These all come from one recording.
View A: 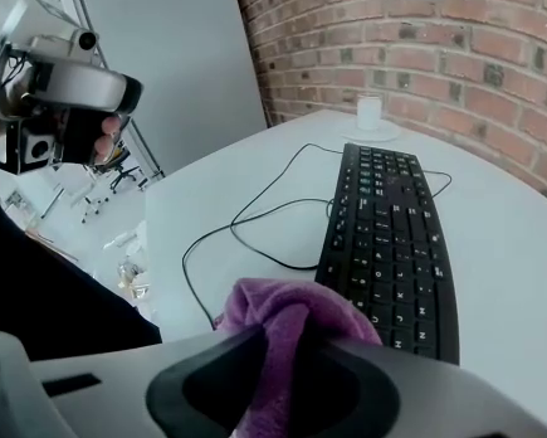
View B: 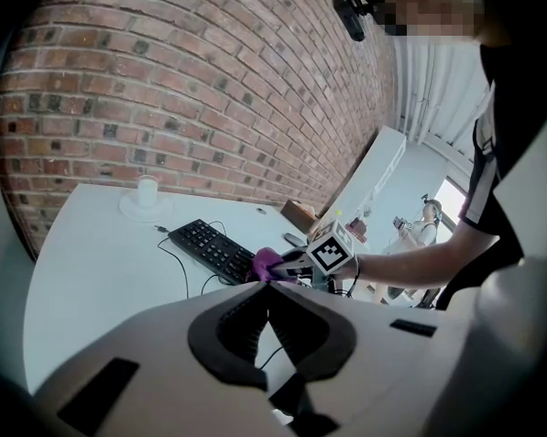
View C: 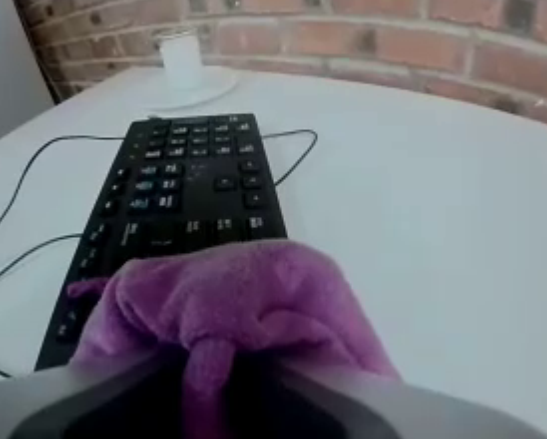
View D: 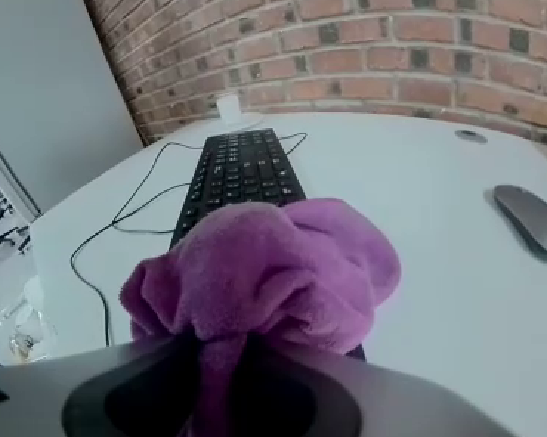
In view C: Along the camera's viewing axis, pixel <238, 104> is 345 mm out.
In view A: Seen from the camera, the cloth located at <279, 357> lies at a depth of 82 mm.
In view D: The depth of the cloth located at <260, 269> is 103 mm.
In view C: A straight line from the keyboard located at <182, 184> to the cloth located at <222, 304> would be 125 mm long.
